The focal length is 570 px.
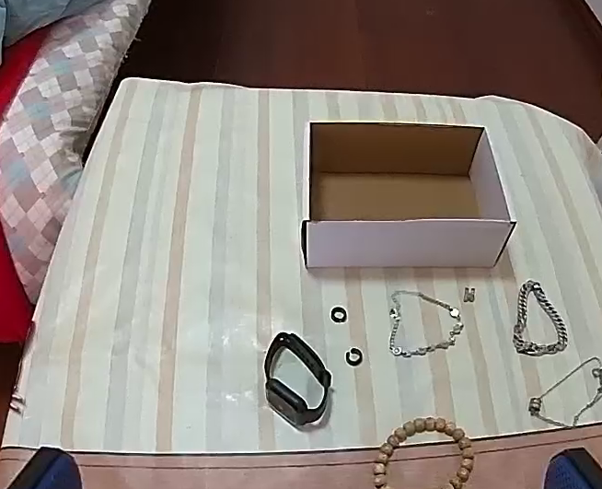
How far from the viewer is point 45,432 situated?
16.75 inches

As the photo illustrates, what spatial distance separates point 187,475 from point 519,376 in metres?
0.29

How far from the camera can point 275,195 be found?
572mm

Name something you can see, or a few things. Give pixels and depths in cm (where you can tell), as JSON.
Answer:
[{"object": "bead bracelet", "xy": [422, 462]}, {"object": "watch band", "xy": [297, 380]}, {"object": "thin chain", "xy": [572, 392]}, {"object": "box", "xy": [410, 240], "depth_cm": 48.3}]

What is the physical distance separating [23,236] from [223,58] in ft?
3.16

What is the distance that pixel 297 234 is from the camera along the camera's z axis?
0.54 metres

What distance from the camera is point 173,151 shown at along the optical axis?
0.61m

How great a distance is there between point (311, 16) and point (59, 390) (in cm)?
139.2

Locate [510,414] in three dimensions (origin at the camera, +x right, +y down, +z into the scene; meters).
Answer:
(0.176, 0.141, 0.435)

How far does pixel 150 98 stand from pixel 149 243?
0.736ft

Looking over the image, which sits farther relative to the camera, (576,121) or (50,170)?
(576,121)

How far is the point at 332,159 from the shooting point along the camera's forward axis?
0.57m

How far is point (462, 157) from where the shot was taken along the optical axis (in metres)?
0.56

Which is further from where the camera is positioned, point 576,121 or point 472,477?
point 576,121

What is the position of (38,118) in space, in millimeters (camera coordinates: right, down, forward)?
(-319, -158, 625)

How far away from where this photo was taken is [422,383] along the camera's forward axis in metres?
0.45

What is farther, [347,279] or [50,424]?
[347,279]

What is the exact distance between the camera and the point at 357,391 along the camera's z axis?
451 mm
